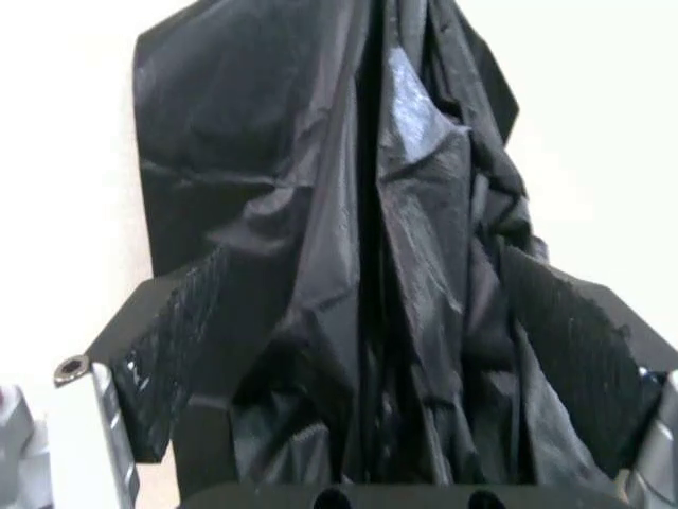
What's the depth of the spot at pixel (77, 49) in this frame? 7.4 in
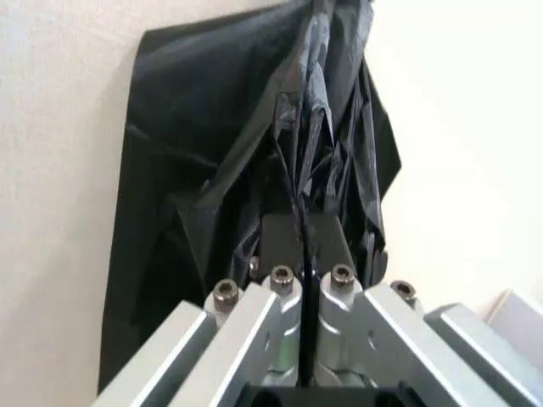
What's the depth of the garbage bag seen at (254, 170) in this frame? 5.7 in
